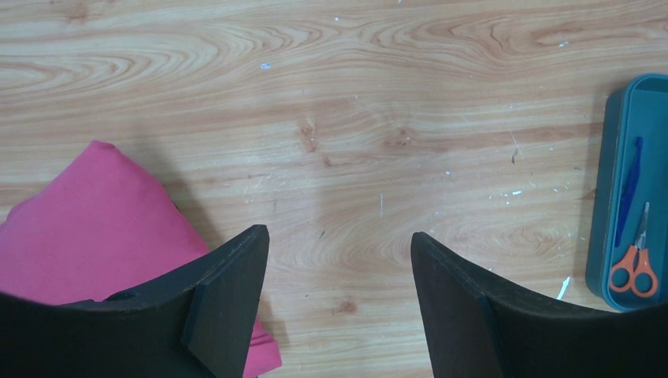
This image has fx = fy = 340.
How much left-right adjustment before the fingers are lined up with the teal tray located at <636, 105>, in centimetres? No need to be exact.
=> 29 to the right
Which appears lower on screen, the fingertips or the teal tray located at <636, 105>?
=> the fingertips
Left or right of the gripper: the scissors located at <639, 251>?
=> right
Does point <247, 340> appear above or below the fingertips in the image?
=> below
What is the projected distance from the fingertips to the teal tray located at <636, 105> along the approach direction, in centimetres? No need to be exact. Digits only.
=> 20
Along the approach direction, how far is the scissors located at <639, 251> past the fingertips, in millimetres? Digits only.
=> 89
